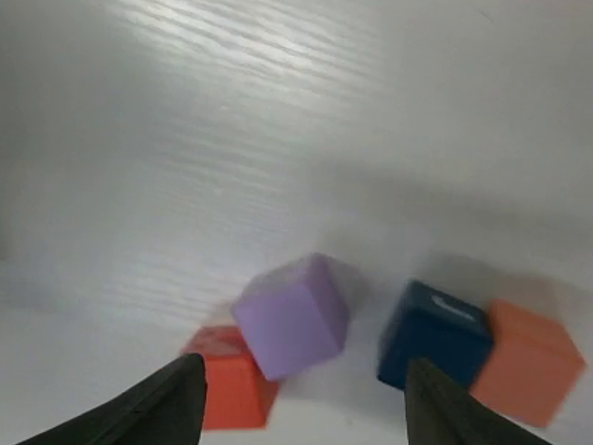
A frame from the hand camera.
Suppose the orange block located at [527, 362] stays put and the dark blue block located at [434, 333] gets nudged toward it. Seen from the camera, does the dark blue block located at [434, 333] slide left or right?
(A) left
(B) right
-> B
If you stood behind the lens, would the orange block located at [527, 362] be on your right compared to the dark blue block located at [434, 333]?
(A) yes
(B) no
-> A
